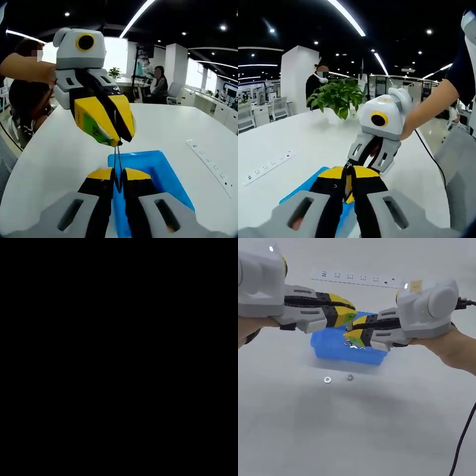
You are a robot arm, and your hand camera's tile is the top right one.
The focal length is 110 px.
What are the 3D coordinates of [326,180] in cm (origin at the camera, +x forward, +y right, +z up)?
(7.4, -2.5, -5.1)

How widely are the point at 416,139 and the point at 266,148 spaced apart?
80.5cm

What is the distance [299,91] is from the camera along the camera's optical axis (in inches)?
105.86

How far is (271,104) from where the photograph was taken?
1.923m

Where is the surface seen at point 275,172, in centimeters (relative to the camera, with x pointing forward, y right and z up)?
(23.8, -27.0, -18.3)

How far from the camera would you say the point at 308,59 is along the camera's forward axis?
2.781m

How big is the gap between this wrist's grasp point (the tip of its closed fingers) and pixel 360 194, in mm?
60

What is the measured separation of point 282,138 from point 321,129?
0.848ft

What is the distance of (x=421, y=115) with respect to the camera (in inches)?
8.47

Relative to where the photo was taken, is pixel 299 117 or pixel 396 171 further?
pixel 299 117

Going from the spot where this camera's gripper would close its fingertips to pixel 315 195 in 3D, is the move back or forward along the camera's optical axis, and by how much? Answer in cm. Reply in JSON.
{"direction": "back", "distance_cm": 6.5}

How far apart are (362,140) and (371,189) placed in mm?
125

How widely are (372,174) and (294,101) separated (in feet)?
10.491

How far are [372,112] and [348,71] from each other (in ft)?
18.210

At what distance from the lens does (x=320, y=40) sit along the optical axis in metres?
2.561

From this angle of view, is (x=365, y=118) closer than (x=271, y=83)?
Yes

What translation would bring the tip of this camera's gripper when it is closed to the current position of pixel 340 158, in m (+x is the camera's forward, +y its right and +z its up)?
(0.262, -0.053, -0.090)

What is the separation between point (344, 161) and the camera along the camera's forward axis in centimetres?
35.9

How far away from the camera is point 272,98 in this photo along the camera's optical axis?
2.296 m

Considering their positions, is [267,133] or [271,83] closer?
[267,133]

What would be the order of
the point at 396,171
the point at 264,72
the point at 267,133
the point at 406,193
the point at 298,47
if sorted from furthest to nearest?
the point at 264,72 > the point at 298,47 > the point at 267,133 > the point at 396,171 > the point at 406,193

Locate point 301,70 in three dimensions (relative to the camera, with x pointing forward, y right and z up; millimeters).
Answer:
(2640, -1665, 1500)

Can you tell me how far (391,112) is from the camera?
14.4cm

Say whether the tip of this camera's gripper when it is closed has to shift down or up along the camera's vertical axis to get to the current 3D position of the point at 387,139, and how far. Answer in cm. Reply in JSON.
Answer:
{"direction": "up", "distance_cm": 2.2}

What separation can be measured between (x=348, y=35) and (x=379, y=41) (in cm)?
109.8

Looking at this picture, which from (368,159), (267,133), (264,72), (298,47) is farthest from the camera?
(264,72)

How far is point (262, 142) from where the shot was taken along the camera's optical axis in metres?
0.390
